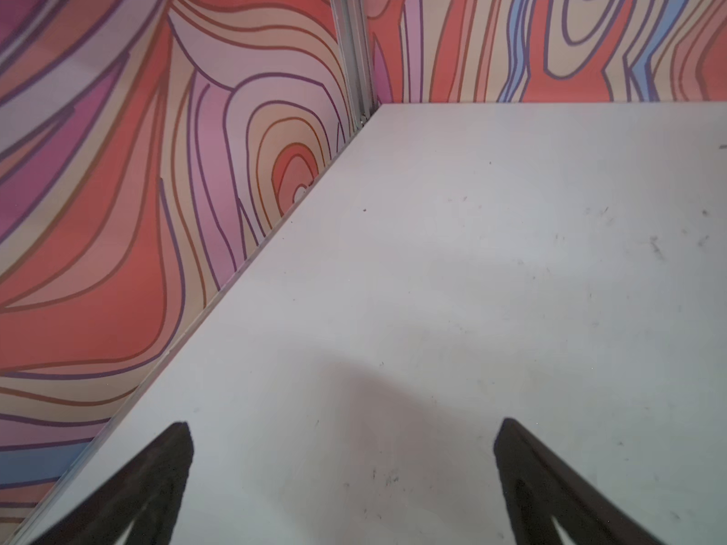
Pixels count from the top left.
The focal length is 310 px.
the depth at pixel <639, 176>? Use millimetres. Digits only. 281
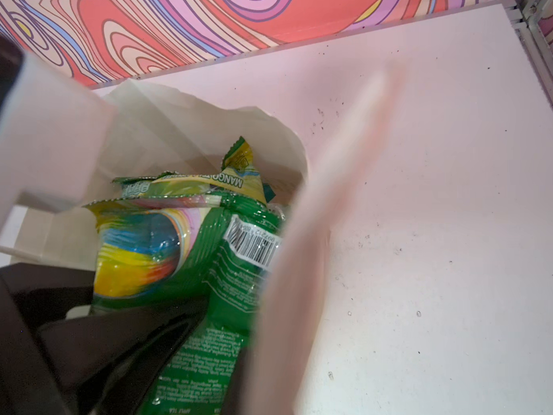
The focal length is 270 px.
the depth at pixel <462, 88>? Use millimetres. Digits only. 434
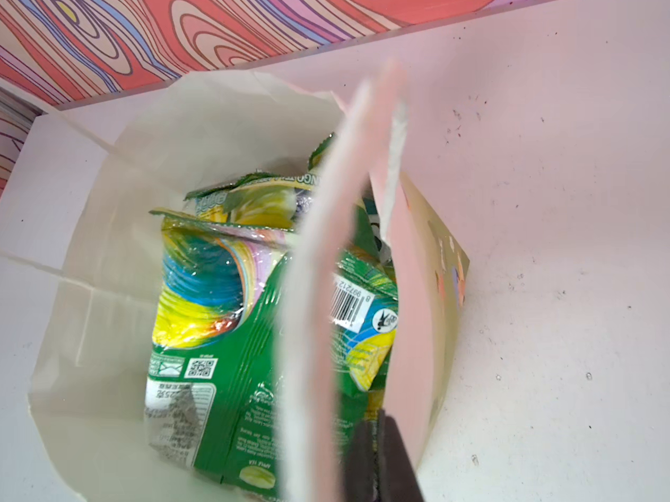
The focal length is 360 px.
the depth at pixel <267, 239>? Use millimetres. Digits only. 175
